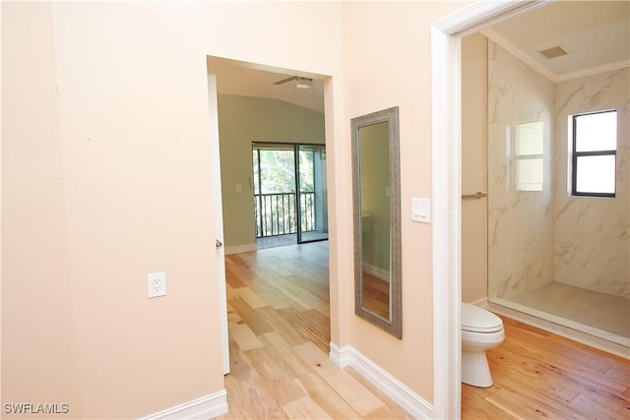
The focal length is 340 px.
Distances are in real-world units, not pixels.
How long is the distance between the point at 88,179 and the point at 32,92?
0.41 metres

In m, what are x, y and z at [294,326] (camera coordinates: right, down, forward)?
(-0.18, 1.06, 3.13)

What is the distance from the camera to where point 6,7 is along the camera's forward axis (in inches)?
55.8

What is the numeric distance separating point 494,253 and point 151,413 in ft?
10.4

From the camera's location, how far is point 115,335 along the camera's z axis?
1720 mm

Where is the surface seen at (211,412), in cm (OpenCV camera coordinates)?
(-59, 116, 197)

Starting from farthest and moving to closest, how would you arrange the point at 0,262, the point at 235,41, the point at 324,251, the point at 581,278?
the point at 324,251 > the point at 581,278 > the point at 235,41 > the point at 0,262

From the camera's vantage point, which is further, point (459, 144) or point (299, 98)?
point (299, 98)

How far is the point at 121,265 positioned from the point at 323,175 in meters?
5.88

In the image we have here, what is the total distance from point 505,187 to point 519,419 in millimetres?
2243

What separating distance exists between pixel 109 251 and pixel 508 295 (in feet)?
11.7

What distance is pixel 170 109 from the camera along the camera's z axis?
1.77 m

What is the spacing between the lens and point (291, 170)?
23.0 ft

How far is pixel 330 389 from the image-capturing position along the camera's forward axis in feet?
7.16

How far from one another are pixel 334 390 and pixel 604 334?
217 cm

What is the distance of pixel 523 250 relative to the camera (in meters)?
3.68

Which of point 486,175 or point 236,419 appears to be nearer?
point 236,419

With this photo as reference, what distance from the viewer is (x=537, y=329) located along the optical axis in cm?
295

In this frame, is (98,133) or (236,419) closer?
(98,133)

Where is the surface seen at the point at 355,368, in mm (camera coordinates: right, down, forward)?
(284, 1101, 2385)

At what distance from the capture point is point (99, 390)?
1702 millimetres

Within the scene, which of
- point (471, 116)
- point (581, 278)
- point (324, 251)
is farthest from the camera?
point (324, 251)

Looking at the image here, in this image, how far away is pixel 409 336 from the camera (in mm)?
1955
